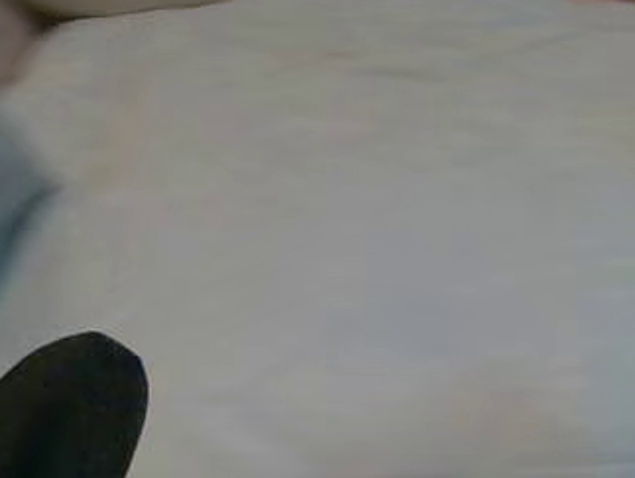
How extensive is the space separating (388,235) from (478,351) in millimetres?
145

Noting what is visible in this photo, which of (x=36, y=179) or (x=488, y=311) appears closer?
(x=488, y=311)

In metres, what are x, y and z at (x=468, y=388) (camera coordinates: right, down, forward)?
(0.082, 0.081, 0.426)

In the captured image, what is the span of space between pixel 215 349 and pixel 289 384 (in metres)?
0.06

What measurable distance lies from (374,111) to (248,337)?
1.277 ft

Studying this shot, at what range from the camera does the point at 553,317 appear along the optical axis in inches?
18.36

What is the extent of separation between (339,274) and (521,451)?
18.3 centimetres

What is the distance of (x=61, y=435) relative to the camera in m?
0.07

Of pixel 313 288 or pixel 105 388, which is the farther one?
pixel 313 288

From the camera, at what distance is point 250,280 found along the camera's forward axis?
21.18 inches

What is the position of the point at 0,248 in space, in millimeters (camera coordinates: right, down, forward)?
(-235, 9, 603)

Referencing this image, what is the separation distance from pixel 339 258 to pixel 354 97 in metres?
0.34

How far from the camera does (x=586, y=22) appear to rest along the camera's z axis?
0.95 meters

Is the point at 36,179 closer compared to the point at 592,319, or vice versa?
the point at 592,319

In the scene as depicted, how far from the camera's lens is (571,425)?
40.3cm

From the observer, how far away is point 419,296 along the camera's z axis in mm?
499

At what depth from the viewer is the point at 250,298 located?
1.700ft

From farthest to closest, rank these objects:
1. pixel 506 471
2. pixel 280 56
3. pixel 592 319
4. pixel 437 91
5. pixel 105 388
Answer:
pixel 280 56
pixel 437 91
pixel 592 319
pixel 506 471
pixel 105 388

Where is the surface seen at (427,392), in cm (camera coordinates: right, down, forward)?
(5.9, 8.3, 42.6)

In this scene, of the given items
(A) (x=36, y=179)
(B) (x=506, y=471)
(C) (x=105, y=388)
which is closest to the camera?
(C) (x=105, y=388)

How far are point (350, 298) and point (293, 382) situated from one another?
8.2 cm

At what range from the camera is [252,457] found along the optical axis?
406mm

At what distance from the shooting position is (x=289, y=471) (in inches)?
15.68
